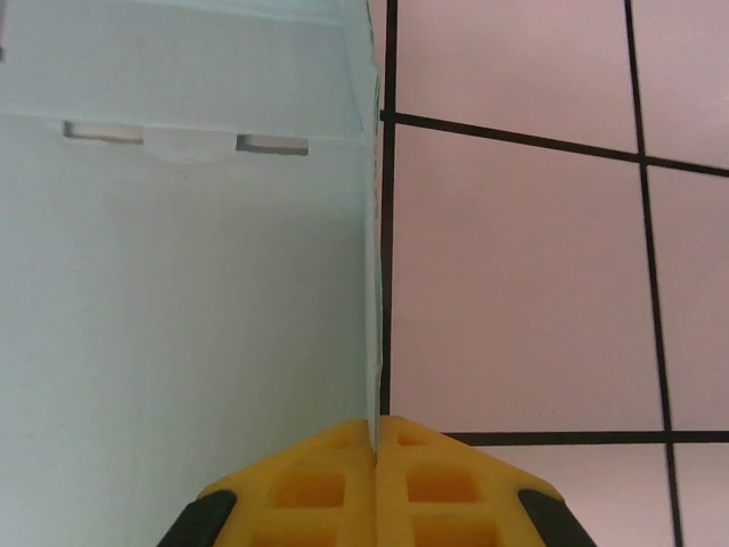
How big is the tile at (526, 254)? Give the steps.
True size ≈ 9.5 cm
Endpoints: (526, 147), (526, 430)
Size in the image = 430 - 147 = 283 px
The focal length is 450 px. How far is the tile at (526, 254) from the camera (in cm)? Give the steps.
Distance from the camera = focal length * true size / size in the image = 450 * 9.5 / 283 = 15.1 cm
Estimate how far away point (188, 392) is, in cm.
11.6
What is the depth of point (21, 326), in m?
0.110
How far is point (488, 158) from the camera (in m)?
0.152
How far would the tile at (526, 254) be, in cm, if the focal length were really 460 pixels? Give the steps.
Distance from the camera = focal length * true size / size in the image = 460 * 9.5 / 283 = 15.4 cm
